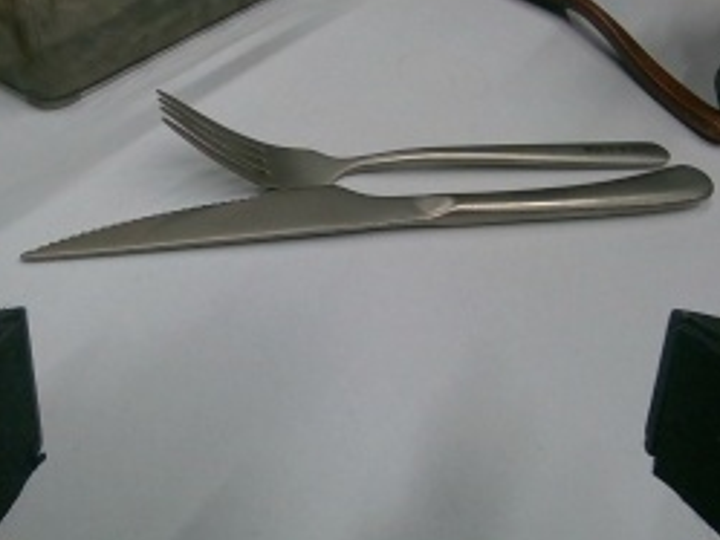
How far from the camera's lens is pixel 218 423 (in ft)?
0.471

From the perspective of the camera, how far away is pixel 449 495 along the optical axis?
14.4 cm

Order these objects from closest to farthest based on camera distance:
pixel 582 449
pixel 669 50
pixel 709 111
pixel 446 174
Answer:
pixel 582 449
pixel 446 174
pixel 709 111
pixel 669 50

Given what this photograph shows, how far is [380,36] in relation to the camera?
0.951ft

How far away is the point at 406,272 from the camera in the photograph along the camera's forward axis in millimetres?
190

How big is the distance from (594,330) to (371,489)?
0.086 m

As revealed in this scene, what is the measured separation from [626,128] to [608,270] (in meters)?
0.091

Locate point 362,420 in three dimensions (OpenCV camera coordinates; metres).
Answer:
(0.000, 0.037, 0.152)

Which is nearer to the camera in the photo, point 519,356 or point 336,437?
point 336,437

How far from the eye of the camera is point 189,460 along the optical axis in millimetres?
136

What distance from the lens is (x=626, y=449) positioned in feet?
0.535

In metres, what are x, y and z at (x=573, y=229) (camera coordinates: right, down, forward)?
(0.070, -0.013, 0.219)

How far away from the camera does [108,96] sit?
0.725 ft

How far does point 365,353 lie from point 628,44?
0.713ft

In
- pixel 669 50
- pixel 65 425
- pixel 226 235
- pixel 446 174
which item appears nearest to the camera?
pixel 65 425

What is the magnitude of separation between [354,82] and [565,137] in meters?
0.086

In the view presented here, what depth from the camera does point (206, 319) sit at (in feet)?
0.535

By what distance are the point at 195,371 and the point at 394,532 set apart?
0.197 feet

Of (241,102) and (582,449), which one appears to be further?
(241,102)

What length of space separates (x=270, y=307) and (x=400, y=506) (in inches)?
2.45

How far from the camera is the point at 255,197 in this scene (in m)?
0.195

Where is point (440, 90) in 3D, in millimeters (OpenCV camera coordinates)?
(32, -74, 266)
